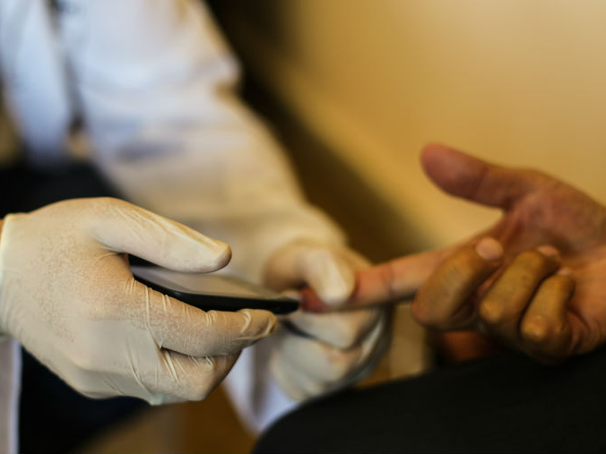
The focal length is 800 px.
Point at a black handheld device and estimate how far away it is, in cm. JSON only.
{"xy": [214, 291], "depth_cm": 39.2}
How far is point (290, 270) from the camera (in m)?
0.498
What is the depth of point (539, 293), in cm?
38.6
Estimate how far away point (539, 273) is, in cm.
38.8
